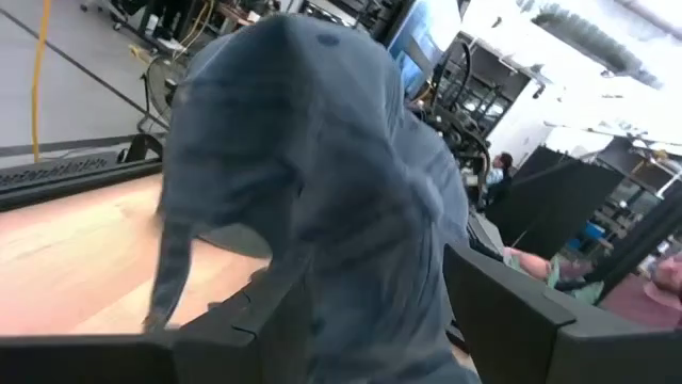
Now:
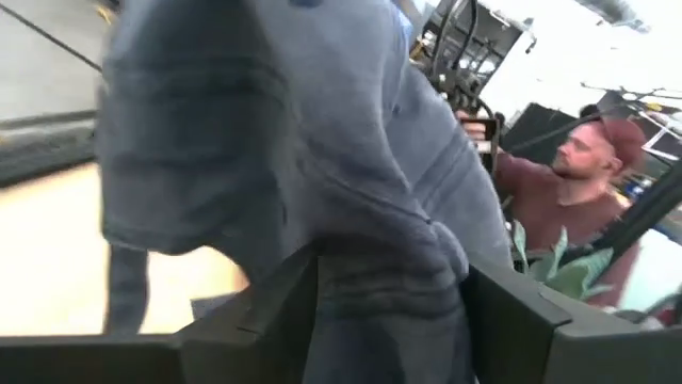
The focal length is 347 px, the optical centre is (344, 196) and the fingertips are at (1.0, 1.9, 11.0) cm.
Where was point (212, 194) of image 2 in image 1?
[247, 182]
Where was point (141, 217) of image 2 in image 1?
[194, 195]
